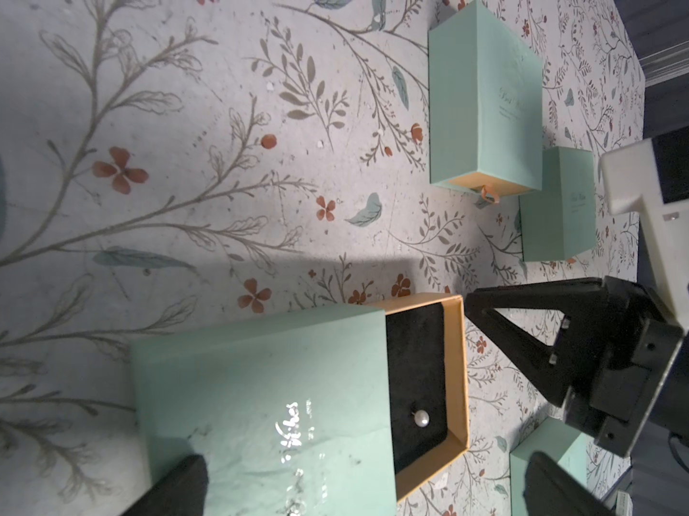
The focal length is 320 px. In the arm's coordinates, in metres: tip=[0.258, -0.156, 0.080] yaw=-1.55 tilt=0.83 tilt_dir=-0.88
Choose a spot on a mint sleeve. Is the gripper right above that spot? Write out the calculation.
Mint sleeve: pixel (261, 399)
Spot straight below the gripper: (318, 442)
Error right in the picture ≈ -0.020 m
Error up in the picture ≈ 0.018 m
Picture right, in the arm's axes = (cos(yaw), sin(yaw)) = (cos(-1.55), sin(-1.55)) = (0.021, -1.000)
Picture up, in the arm's axes = (-sin(yaw), cos(yaw)) = (1.000, 0.021)
Move = error right × picture right + error up × picture up = -0.020 × (0.021, -1.000) + 0.018 × (1.000, 0.021) = (0.018, 0.020) m
Goal = tip + move = (0.258, -0.156) + (0.018, 0.020) = (0.276, -0.136) m
Distance to move = √(0.018² + 0.020²) = 0.027 m
Lined up (within 0.02 m)? 0.027 ≥ 0.02, so no
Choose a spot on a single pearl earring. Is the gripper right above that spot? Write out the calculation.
Single pearl earring: pixel (422, 418)
Spot straight below the gripper: (318, 442)
Error right in the picture ≈ 0.074 m
Error up in the picture ≈ -0.014 m (measured parallel to the ground, though from here the point appears above the landing spot)
Picture right, in the arm's axes = (cos(yaw), sin(yaw)) = (cos(-1.55), sin(-1.55)) = (0.021, -1.000)
Picture up, in the arm's axes = (-sin(yaw), cos(yaw)) = (1.000, 0.021)
Move = error right × picture right + error up × picture up = 0.074 × (0.021, -1.000) + (-0.014) × (1.000, 0.021) = (-0.012, -0.074) m
Goal = tip + move = (0.258, -0.156) + (-0.012, -0.074) = (0.246, -0.230) m
Distance to move = √((-0.012)² + (-0.074)²) = 0.075 m
Lined up (within 0.02 m)? 0.075 ≥ 0.02, so no
